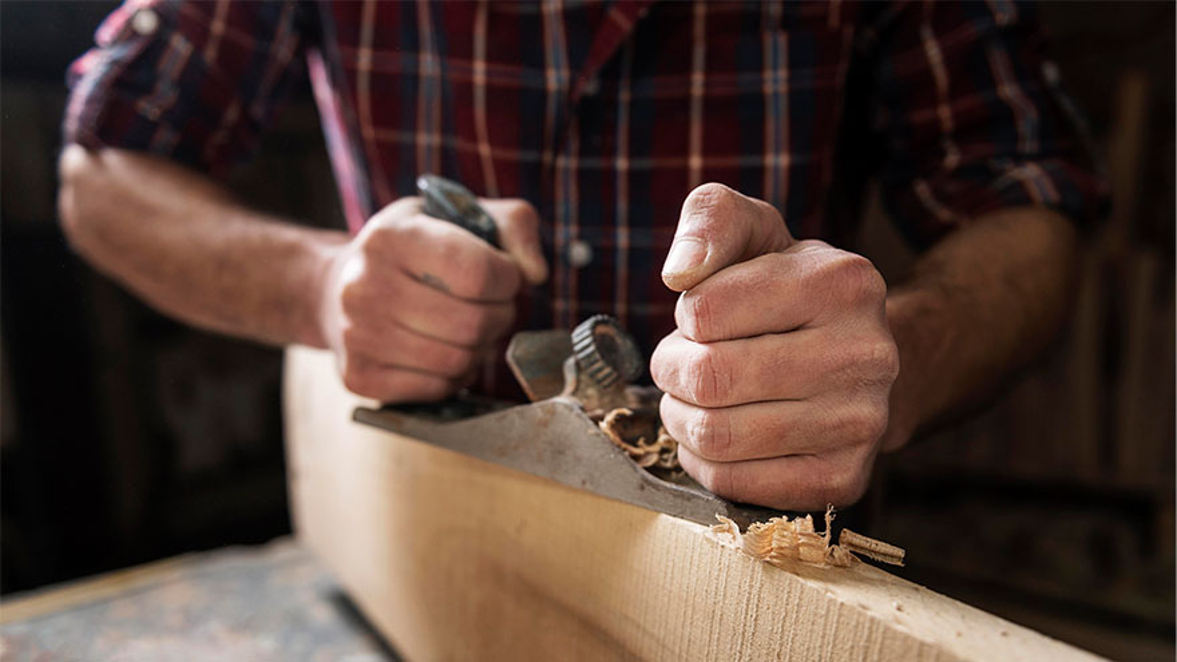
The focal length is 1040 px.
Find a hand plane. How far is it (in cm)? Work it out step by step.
Location: (558, 404)
Edge pixels: (417, 187), (746, 524)
Size in pixels = sqrt((746 - 417)^2 + (524 - 187)^2) = 471 px
Physical size ≈ 17.7 cm
Depth = focal length * physical size / size in pixels = 1040 * 17.7 / 471 = 39.1 cm
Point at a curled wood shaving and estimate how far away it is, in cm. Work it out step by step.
Location: (801, 542)
Edge pixels: (709, 532), (903, 553)
Size in pixels = sqrt((903 - 709)^2 + (553 - 532)^2) = 195 px
Physical size ≈ 5.8 cm
Depth = focal length * physical size / size in pixels = 1040 * 5.8 / 195 = 30.9 cm
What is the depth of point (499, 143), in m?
0.530
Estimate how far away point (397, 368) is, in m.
0.468
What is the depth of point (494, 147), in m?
0.532
